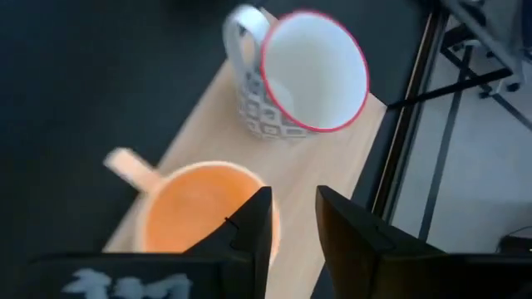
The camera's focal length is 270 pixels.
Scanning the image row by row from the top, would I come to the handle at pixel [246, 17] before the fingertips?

yes

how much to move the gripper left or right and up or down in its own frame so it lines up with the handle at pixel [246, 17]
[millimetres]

left 25 millimetres, up 74 millimetres

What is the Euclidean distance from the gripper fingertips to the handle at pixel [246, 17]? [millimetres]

approx 120 millimetres

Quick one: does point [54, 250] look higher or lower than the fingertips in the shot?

lower

